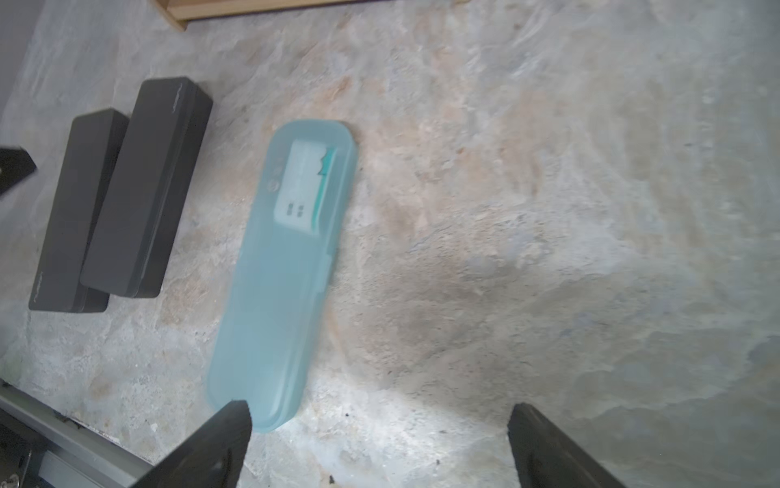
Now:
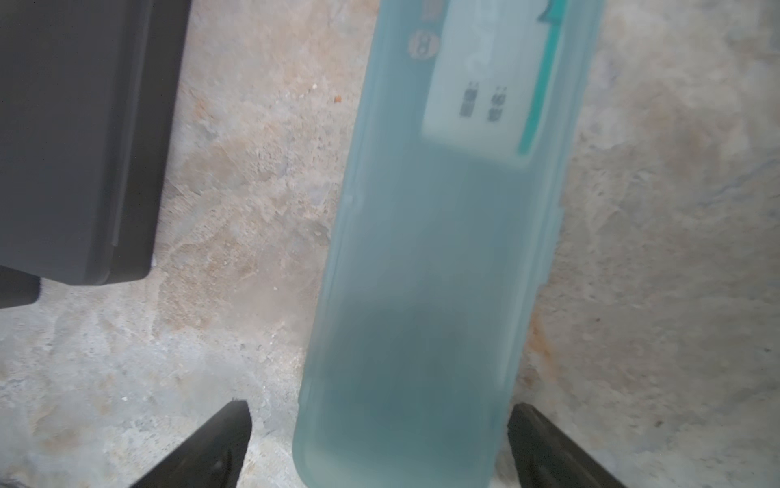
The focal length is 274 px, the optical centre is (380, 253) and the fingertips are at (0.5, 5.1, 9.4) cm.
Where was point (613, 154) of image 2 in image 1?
[369, 228]
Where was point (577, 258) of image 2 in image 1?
[352, 281]
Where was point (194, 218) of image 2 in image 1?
[183, 265]
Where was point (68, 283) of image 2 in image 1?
[118, 296]
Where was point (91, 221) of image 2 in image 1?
[133, 266]
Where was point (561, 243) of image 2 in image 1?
[345, 274]
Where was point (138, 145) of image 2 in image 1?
[160, 230]
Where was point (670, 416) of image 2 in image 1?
[394, 368]
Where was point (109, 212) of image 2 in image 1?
[142, 262]
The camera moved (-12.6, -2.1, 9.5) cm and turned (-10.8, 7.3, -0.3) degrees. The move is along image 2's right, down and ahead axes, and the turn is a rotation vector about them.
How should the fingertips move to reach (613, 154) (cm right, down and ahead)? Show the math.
In image 1: (369, 228)
Lens distortion: small
Without the rotation = (369, 228) rotated by (10.8, -7.3, 0.3) degrees = (333, 173)
Disparity in x = 333 − 613 = -280 px
Pixels from centre = 333 − 380 = -47 px
Depth = (focal length × move right − pixels from centre × move ahead) ÷ disparity = (274 × (-12.6) − (-47) × 9.5) ÷ (-280) = (-3452.4 − (-446.5)) ÷ (-280) = -3005.9 ÷ (-280) = 10.7 cm
Right of the camera ≈ 9.2 cm
Down from the camera ≈ -3.6 cm
From the fingertips = (right, down, depth) − fingertips = (9.2, -3.6, 10.7) − (0.5, 5.1, 9.4) = (8.7, -8.7, 1.3) cm
Between the fingers? no
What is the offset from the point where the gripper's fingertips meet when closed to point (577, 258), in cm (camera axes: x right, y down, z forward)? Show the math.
In image 1: (352, 281)
Lens distortion: small
Without the rotation = (352, 281) rotated by (10.8, -7.3, 0.3) degrees = (316, 229)
Disparity in x = 316 − 577 = -261 px
Pixels from centre = 316 − 380 = -64 px
Depth = (focal length × move right − pixels from centre × move ahead) ÷ disparity = (274 × (-12.6) − (-64) × 9.5) ÷ (-261) = (-3452.4 − (-608)) ÷ (-261) = -2844.4 ÷ (-261) = 10.9 cm
Right of the camera = (x − centre x) × depth ÷ focal length = (577 − 380) × 10.9 ÷ 274 = 7.8 cm
Down from the camera = (y − centre y) × depth ÷ focal length = (258 − 253) × 10.9 ÷ 274 = 0.2 cm
From the fingertips = (right, down, depth) − fingertips = (7.8, 0.2, 10.9) − (0.5, 5.1, 9.4) = (7.3, -4.9, 1.5) cm
Between the fingers? no
